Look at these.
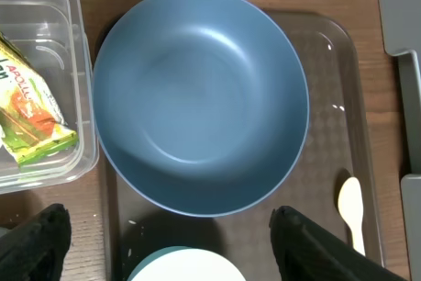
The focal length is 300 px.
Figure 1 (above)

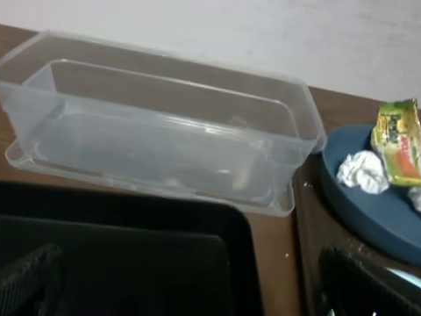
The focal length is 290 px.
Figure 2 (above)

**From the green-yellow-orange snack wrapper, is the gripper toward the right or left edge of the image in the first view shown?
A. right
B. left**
A.

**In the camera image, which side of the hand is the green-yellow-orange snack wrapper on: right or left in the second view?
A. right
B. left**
A.

